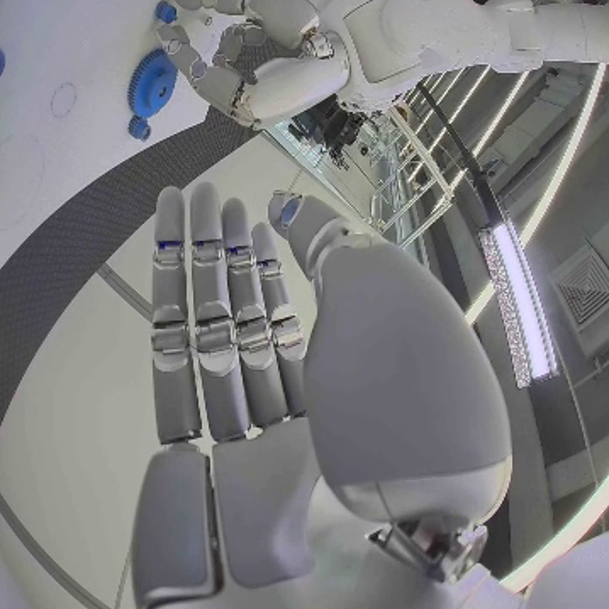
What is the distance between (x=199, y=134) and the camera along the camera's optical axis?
341mm

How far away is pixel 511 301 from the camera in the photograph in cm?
42.0

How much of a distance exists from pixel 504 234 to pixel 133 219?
0.821m

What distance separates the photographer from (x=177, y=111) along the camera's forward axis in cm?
23.8

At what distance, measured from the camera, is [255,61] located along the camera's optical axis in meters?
0.322

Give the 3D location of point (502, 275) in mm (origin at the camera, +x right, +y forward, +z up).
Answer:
(510, 446, 49)

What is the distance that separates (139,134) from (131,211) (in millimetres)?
123

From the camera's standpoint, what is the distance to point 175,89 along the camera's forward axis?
0.205m

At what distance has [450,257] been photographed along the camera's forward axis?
190.0cm

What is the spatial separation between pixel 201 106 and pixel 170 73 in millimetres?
134

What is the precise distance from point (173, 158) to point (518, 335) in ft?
2.542

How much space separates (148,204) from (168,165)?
0.200 feet

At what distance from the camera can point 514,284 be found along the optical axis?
0.418 metres

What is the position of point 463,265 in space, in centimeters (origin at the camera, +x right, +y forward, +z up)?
(153.6, 184.7, 27.8)

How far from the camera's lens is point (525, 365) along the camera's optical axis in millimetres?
367

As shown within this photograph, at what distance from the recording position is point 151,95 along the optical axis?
16.1 centimetres

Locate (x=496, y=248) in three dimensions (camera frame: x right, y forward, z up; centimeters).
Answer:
(51.4, 46.8, 11.2)

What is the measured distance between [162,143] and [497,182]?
3.127 meters
